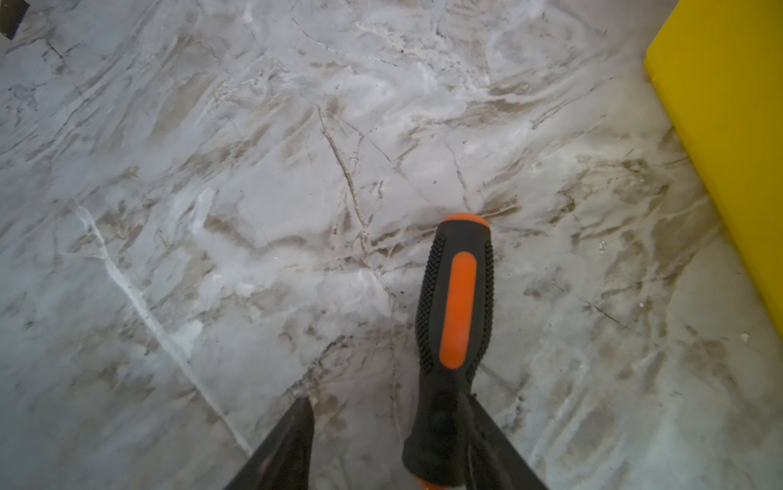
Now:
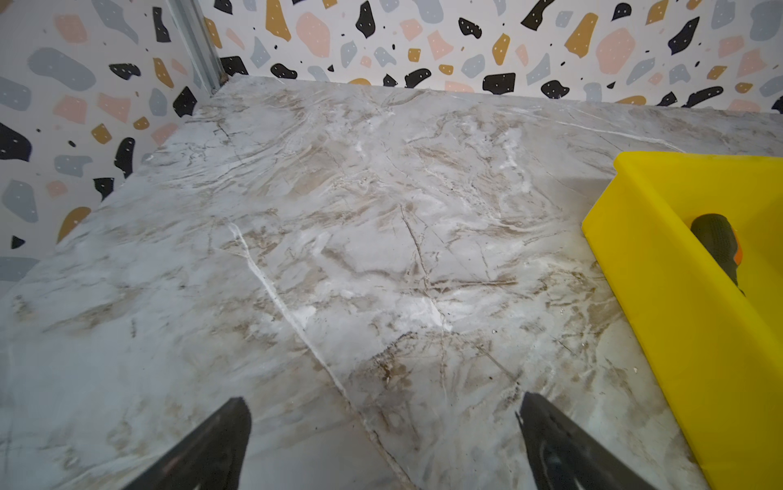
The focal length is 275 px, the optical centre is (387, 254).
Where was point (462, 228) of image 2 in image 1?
[422, 123]
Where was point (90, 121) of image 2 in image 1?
out of view
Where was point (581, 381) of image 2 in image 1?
[637, 378]
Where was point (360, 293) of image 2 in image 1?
[264, 284]
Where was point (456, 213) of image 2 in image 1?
[411, 97]
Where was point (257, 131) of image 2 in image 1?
[98, 36]
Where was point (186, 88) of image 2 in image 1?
out of view
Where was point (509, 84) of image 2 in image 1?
out of view
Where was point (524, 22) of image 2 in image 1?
out of view
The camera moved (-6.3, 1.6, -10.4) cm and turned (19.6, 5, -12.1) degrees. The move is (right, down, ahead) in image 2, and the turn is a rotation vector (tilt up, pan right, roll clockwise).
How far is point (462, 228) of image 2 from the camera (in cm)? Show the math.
In image 1: (422, 123)
Lens distortion: small, but non-square pixels can throw off triangulation
Depth: about 28.3 cm
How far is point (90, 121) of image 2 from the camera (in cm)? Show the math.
In image 1: out of view, so can't triangulate
Depth: about 34.2 cm
